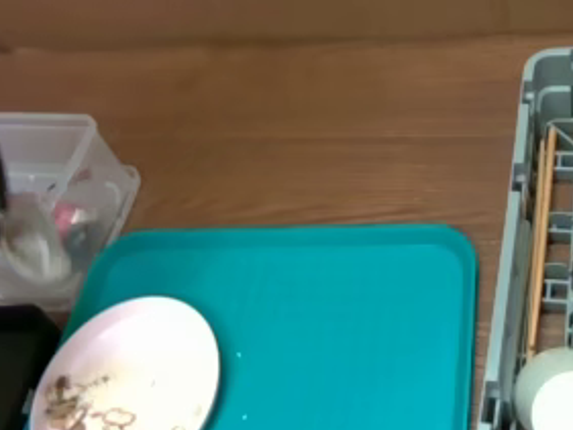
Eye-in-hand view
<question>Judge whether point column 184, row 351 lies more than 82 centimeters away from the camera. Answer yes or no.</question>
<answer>No</answer>
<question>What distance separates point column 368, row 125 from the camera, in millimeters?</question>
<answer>751 millimeters</answer>
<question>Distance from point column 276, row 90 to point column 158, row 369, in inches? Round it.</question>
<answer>15 inches</answer>
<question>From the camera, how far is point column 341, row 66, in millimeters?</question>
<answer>824 millimeters</answer>
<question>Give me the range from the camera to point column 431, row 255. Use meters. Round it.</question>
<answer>0.62 meters</answer>
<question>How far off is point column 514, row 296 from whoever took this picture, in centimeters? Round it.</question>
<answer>50 centimeters</answer>
